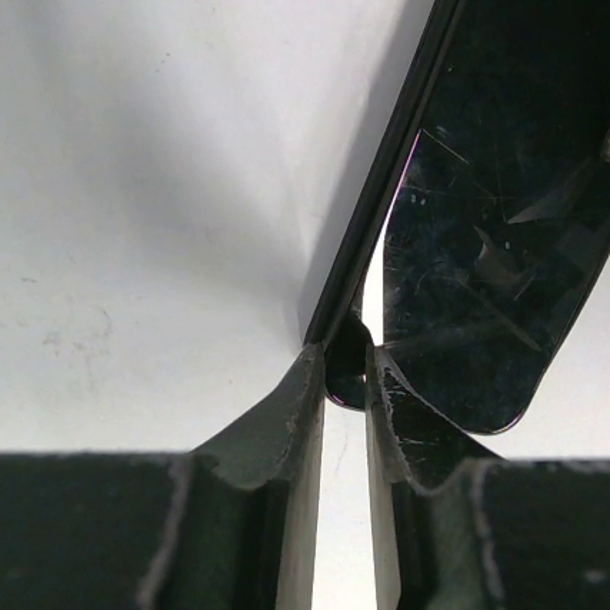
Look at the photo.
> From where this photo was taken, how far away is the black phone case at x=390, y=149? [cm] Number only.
15.4
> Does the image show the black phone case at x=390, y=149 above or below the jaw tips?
above
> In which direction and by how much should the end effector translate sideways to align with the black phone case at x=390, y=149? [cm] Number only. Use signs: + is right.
1.4
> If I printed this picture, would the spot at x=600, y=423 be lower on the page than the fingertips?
yes
